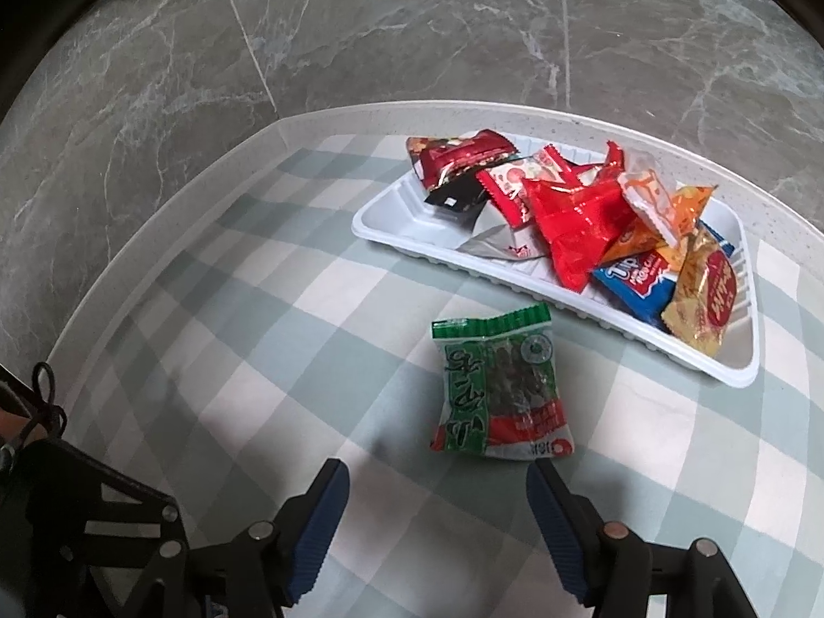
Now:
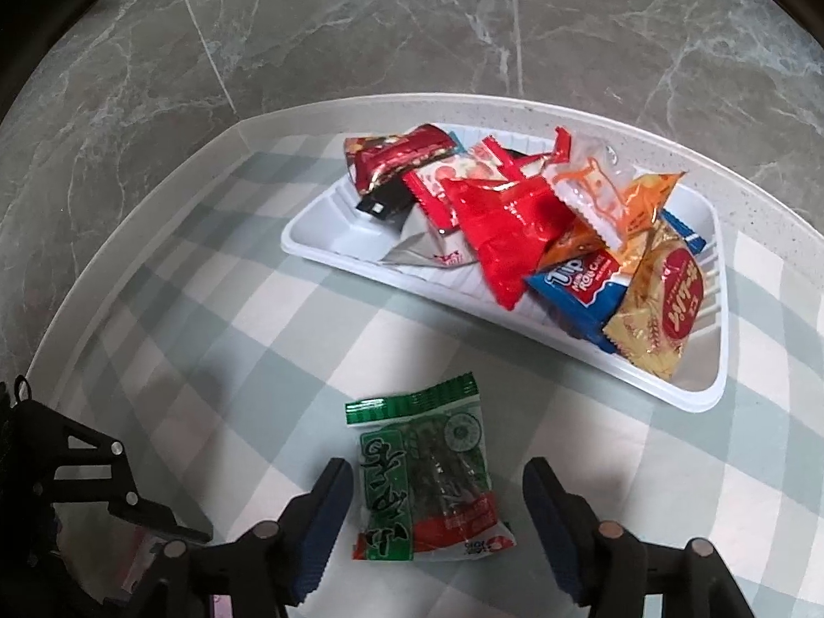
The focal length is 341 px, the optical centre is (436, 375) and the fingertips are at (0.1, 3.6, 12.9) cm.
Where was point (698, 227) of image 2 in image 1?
[727, 235]
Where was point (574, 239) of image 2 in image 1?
[634, 239]
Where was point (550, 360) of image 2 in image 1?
[613, 344]
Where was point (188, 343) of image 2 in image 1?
[243, 325]
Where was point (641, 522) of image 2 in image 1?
[691, 483]
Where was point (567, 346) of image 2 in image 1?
[629, 327]
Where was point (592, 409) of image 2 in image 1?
[648, 387]
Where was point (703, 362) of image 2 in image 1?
[740, 347]
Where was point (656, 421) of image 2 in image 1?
[701, 398]
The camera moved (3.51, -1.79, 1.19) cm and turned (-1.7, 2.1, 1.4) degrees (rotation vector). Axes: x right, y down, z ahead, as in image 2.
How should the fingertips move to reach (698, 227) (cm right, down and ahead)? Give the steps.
In image 1: (727, 235)
Lens distortion: too large to triangulate
Depth ~ 17.5 cm
Right of the camera ~ 19.2 cm
Down from the camera ~ -10.8 cm
From the fingertips = (right, down, depth) - fingertips = (19.2, -10.8, 17.5) - (0.1, 3.6, 12.9) = (19.1, -14.4, 4.6) cm
Between the fingers? no
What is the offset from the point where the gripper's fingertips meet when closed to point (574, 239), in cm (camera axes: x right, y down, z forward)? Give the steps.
In image 1: (634, 239)
Lens distortion: too large to triangulate
Depth ~ 14.2 cm
Right of the camera ~ 6.5 cm
Down from the camera ~ -6.4 cm
From the fingertips = (right, down, depth) - fingertips = (6.5, -6.4, 14.2) - (0.1, 3.6, 12.9) = (6.4, -10.0, 1.3) cm
Between the fingers? no
